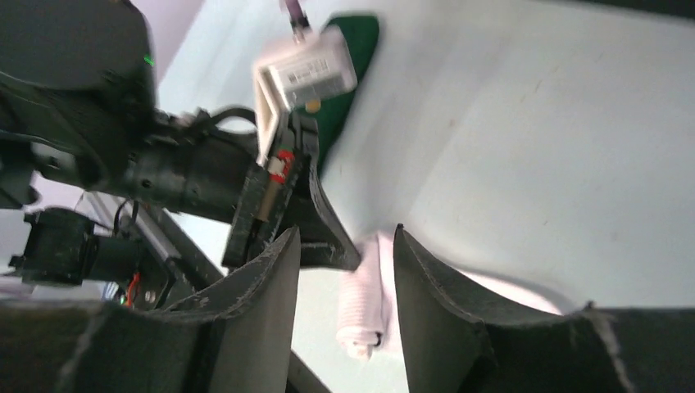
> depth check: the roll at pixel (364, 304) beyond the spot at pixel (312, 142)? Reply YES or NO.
YES
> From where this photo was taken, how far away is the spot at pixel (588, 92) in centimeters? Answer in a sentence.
Relative to the camera, the spot at pixel (588, 92) sits at a depth of 25.2 cm.
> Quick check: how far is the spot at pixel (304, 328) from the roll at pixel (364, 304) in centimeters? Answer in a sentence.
Taking depth into account, the spot at pixel (304, 328) and the roll at pixel (364, 304) are 8.6 cm apart.
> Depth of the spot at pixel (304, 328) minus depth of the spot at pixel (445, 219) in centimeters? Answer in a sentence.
The front-to-back separation from the spot at pixel (445, 219) back to the spot at pixel (304, 328) is 4.3 cm.
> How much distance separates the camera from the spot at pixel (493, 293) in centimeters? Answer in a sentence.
The depth of the spot at pixel (493, 293) is 8.5 cm.
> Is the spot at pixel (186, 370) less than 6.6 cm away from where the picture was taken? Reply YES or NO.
YES
